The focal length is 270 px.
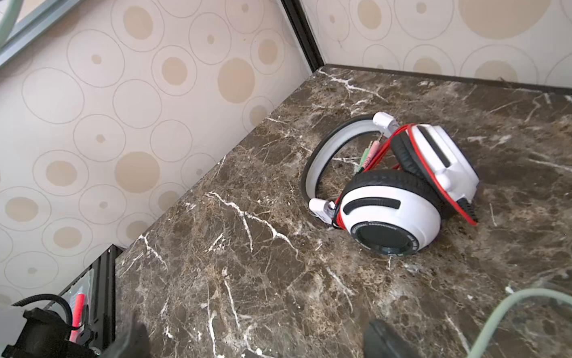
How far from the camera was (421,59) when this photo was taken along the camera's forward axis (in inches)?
21.18

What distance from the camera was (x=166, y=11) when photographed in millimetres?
568

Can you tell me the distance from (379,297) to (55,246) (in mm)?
731

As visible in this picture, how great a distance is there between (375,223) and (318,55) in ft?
1.998

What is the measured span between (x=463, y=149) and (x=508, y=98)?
0.317 ft

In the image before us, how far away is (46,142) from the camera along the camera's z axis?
531 millimetres

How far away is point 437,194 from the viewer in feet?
0.932

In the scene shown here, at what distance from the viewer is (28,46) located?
46.5 centimetres

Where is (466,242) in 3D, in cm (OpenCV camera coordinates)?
(18.9, 6.3, 31.0)

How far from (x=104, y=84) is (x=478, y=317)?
708 millimetres

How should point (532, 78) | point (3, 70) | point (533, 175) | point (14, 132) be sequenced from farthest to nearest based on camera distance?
point (14, 132), point (3, 70), point (532, 78), point (533, 175)

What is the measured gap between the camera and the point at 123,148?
61.5cm

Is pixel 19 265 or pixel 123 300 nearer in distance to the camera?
pixel 123 300

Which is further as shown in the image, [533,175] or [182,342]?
[182,342]

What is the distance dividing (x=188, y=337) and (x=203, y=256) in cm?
12.9

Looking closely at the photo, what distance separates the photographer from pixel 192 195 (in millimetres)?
641

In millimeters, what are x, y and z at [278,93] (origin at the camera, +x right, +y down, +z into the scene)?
(-24, -230, 781)

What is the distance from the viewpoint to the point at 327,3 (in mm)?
626

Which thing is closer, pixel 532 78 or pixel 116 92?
pixel 532 78

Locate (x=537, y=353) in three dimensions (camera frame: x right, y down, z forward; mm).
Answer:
(197, 129, 237)

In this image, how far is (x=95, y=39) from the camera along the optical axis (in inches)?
20.35

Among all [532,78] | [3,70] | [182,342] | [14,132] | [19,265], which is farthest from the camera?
[19,265]

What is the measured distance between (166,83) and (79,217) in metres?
0.373
